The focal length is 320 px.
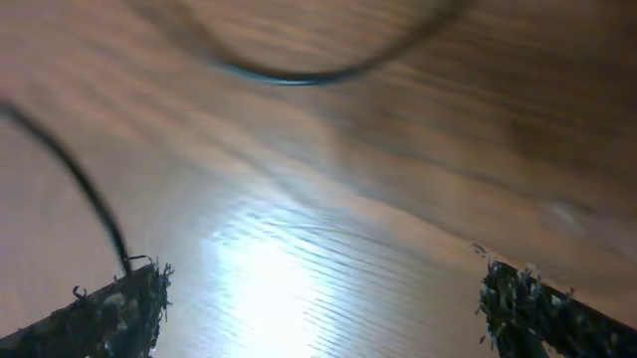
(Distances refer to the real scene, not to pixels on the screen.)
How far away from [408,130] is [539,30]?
0.227 feet

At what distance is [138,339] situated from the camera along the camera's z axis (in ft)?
0.280

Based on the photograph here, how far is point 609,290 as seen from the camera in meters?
0.150

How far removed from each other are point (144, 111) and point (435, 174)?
168mm

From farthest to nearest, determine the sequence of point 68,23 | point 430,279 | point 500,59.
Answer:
point 68,23
point 430,279
point 500,59

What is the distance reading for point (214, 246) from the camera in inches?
7.66

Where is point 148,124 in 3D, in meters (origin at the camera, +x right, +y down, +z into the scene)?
(-0.099, -0.031, 0.192)

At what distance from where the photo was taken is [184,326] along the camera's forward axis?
8.27 inches

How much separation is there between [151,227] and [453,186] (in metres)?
0.179

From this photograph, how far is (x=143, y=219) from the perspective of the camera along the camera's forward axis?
0.204 m

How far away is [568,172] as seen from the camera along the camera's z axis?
0.478 feet

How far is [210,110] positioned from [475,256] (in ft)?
0.525

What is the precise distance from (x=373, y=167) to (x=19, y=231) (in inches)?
10.05

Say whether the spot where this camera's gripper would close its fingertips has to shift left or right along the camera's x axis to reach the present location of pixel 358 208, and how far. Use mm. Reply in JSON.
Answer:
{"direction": "right", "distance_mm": 23}

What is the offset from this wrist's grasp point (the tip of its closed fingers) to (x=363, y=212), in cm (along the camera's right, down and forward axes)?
(2.6, -1.6, 7.6)

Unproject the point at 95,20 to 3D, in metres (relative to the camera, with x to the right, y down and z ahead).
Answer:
(-0.130, -0.093, 0.189)

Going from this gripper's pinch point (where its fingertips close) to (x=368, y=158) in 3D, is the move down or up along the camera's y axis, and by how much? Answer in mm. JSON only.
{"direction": "up", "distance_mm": 44}

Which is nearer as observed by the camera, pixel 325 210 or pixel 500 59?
pixel 500 59

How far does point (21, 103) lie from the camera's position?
8.32 inches

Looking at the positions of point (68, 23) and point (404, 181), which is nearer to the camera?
point (404, 181)

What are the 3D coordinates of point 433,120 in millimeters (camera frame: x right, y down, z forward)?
(57, -27, 155)

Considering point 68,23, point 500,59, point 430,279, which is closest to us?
point 500,59

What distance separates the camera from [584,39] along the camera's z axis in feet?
0.447

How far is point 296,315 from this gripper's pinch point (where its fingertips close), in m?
0.106

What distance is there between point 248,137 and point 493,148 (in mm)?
124

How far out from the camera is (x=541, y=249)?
0.153 m
